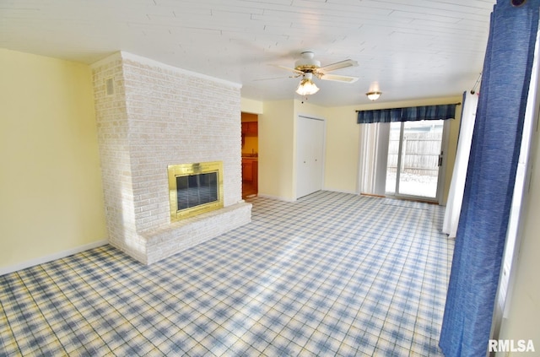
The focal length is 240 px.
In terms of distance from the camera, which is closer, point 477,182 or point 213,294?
point 477,182

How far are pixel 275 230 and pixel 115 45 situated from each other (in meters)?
3.04

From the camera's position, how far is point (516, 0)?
1.06 meters

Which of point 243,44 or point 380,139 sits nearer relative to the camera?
point 243,44

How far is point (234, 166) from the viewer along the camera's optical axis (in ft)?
13.4

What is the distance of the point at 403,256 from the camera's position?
300 cm

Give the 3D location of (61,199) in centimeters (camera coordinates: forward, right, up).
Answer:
(284, -247, -25)

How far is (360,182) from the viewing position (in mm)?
6199

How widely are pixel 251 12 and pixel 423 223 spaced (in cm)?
426

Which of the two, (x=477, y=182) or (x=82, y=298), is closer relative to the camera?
(x=477, y=182)

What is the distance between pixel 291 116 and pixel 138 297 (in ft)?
13.9

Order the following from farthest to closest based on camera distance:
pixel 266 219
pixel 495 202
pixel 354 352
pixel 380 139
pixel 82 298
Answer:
pixel 380 139 → pixel 266 219 → pixel 82 298 → pixel 354 352 → pixel 495 202

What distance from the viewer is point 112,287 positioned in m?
2.33

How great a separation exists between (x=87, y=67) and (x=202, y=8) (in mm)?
2157

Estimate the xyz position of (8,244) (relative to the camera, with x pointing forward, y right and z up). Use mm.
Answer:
(2523, -2748, -693)

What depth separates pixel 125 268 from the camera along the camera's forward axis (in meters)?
2.67

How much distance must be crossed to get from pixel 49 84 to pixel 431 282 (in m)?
4.62

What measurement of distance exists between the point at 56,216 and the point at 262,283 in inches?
100

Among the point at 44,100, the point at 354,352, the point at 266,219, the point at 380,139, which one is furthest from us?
the point at 380,139

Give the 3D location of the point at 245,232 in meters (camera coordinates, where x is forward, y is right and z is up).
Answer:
(3.73, -0.39, -0.84)

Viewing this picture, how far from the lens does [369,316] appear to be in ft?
6.54

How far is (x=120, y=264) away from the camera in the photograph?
275cm

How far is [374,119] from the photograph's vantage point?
575 cm
